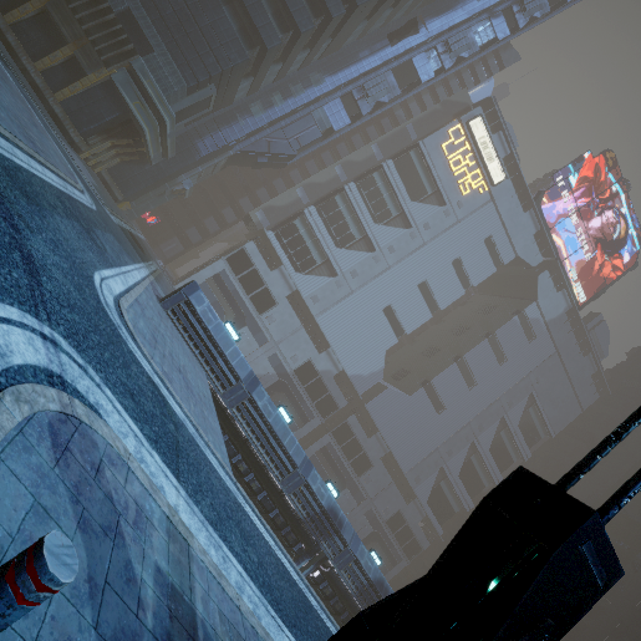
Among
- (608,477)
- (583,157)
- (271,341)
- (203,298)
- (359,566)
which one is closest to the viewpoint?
(203,298)

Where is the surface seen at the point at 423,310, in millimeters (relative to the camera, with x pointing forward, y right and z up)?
(54414, 13661, 1554)

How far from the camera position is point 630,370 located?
249ft

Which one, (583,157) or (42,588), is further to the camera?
(583,157)

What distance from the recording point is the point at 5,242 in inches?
193

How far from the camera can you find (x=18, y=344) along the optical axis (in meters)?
3.76

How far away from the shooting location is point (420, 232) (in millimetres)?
52384

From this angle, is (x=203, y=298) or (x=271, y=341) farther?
(x=271, y=341)

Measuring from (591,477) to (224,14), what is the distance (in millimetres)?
77820

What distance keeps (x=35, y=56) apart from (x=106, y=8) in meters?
5.20

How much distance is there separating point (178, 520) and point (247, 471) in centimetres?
1791

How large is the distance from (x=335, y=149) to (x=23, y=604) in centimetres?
6698

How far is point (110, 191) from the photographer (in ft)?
104

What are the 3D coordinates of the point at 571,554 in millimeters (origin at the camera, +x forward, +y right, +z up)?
(2646, 1516, -1407)

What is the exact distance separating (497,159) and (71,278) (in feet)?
193

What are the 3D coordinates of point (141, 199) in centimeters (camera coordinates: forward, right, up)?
(3512, -1664, 1124)

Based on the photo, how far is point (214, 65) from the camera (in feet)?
83.7

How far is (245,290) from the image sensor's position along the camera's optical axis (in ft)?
150

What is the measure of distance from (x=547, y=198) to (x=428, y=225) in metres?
20.1

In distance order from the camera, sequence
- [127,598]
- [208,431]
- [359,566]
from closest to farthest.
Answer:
[127,598] → [208,431] → [359,566]

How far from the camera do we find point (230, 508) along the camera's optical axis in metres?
8.18

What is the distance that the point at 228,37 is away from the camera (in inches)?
1003

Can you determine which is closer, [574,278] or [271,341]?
[271,341]
